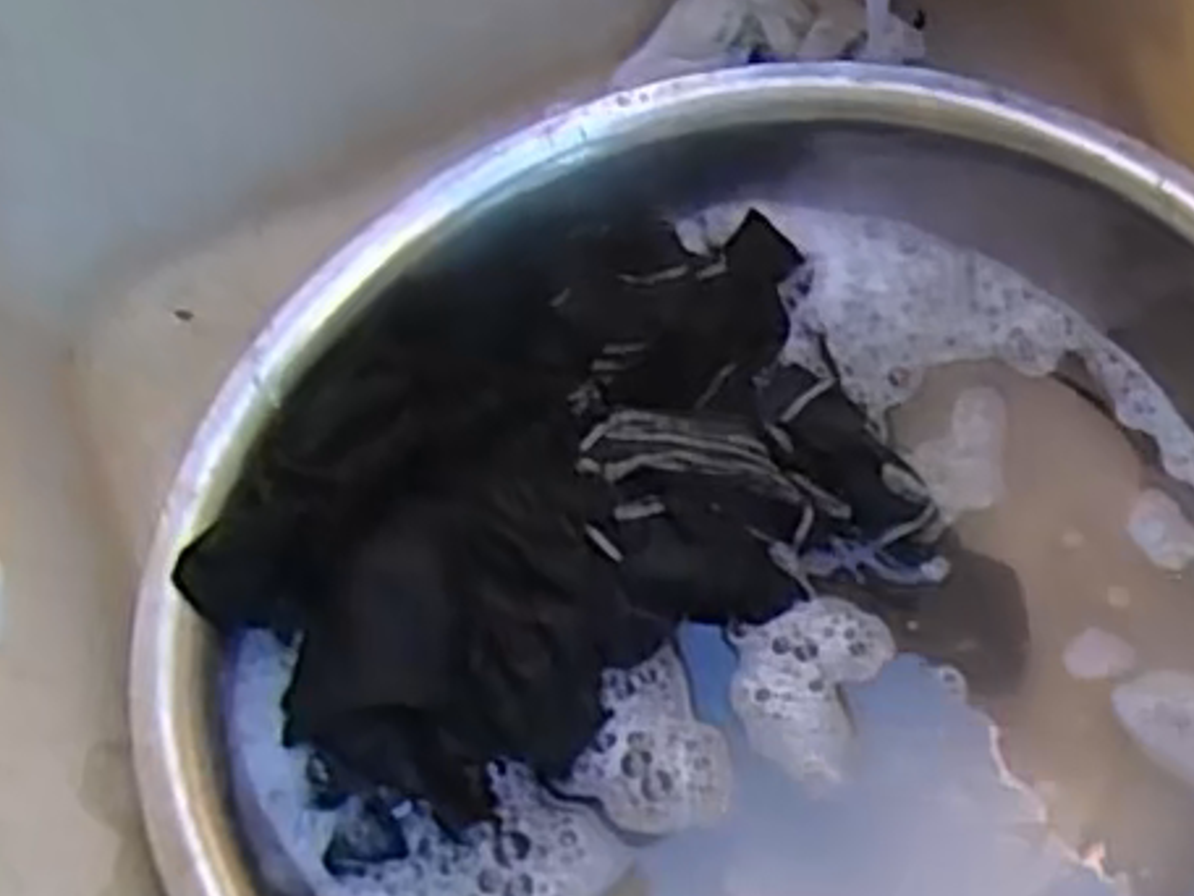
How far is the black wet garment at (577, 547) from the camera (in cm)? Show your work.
Endpoints: (188, 607), (805, 262)
Real span: about 25.7 cm
Apparent span = sqrt((805 - 188)^2 + (607 - 262)^2) = 707 px
Focal length: about 1540 px
Depth = focal length * real span / apparent span = 1540 * 25.7 / 707 = 56.0 cm
